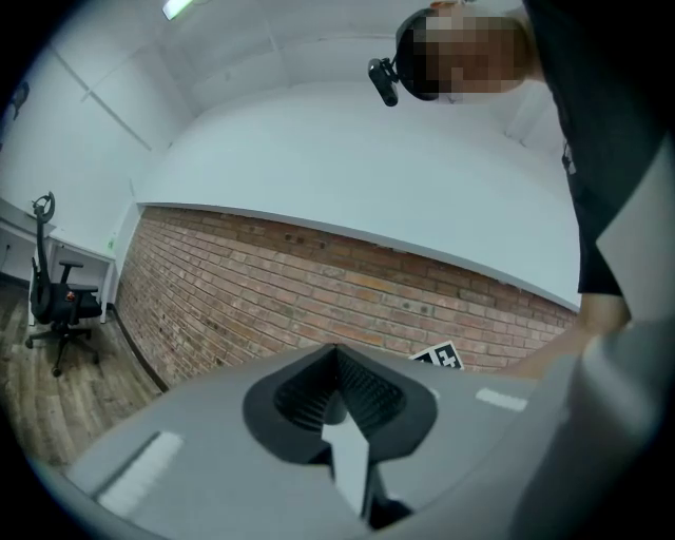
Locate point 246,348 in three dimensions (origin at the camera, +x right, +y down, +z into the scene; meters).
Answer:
(-0.437, 0.385, 0.670)

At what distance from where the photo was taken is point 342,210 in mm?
629

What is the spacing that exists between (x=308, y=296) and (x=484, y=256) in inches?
30.68

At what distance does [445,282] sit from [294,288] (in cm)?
69.6

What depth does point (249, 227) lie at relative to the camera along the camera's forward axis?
2.724 ft

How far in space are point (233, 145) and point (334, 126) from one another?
759 millimetres

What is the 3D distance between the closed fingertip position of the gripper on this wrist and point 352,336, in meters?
0.581

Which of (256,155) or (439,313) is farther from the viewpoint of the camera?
(256,155)

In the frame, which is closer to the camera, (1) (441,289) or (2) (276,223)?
(1) (441,289)

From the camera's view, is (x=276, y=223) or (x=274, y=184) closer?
(x=274, y=184)

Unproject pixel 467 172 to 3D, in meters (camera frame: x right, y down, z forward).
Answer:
(0.688, -0.510, 0.613)

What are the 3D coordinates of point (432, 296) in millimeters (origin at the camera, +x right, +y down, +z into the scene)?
(429, 121, 639)

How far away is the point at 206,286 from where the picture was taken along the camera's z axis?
0.777 meters

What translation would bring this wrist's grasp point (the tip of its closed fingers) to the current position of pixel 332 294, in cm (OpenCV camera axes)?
(-2.3, 5.7, 58.3)

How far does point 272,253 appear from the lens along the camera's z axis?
2.535ft

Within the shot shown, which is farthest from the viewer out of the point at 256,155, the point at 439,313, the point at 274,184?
the point at 256,155

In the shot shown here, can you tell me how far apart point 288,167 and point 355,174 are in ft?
1.172

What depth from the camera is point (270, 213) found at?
0.681m

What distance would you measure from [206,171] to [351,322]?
54.41 inches

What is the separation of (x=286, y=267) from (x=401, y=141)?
911 mm

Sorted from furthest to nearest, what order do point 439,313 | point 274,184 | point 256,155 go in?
point 256,155 → point 274,184 → point 439,313

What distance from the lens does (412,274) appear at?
2.205 ft

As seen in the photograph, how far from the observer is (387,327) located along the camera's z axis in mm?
633

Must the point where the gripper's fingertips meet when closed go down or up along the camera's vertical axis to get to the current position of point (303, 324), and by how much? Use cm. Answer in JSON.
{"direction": "down", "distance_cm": 18.8}

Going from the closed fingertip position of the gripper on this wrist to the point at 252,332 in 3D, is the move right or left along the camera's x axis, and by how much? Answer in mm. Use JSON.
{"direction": "left", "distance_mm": 409}

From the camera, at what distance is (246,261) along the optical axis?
2.564 ft

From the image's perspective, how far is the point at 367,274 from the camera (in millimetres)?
697
